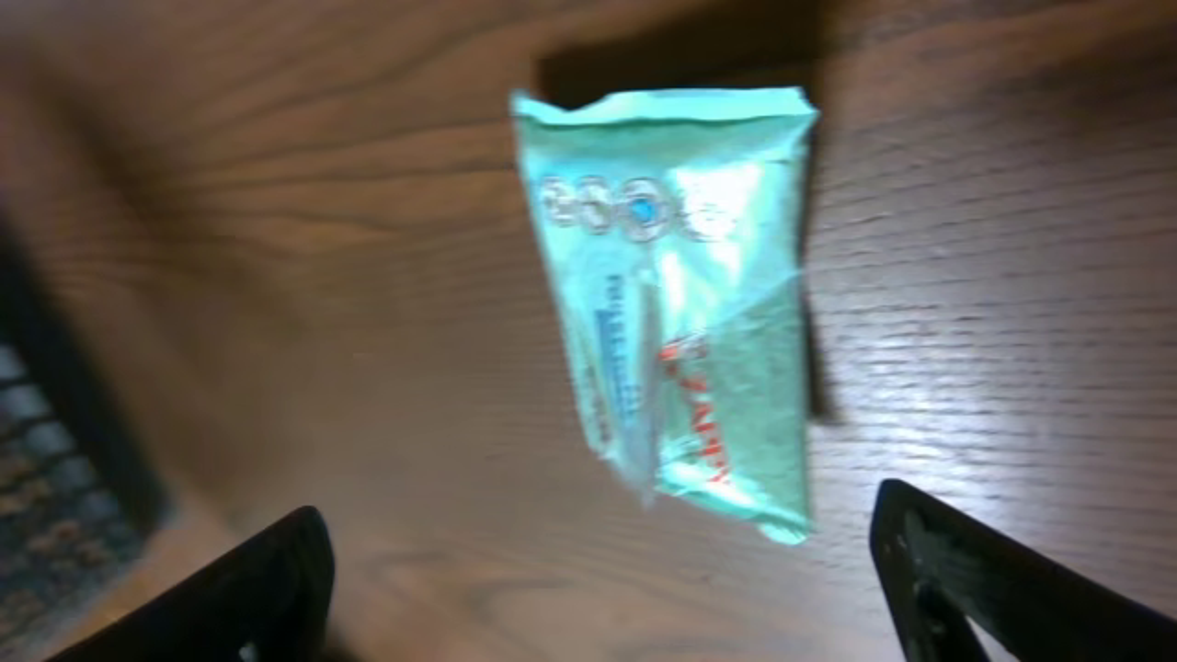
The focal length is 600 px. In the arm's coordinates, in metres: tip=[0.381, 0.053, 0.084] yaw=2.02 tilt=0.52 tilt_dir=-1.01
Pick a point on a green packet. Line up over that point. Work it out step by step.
Green packet: at (664, 171)
Going straight down, the gripper lands at: (734, 341)
Offset right in the image: about -0.019 m
Offset up in the image: about 0.043 m
Image right, in the arm's axes = (cos(yaw), sin(yaw)) = (cos(2.02), sin(2.02)) = (-0.434, 0.901)
Image up, in the arm's axes = (-sin(yaw), cos(yaw)) = (-0.901, -0.434)
Move = offset right * image right + offset up * image up = -0.019 * (-0.434, 0.901) + 0.043 * (-0.901, -0.434) = (-0.030, -0.036) m
Target = tip + move = (0.381, 0.053) + (-0.030, -0.036) = (0.351, 0.017) m
Length of the move = sqrt((-0.030)^2 + (-0.036)^2) = 0.047 m
Already lined up (within 0.02 m)? 0.047 >= 0.02, so no
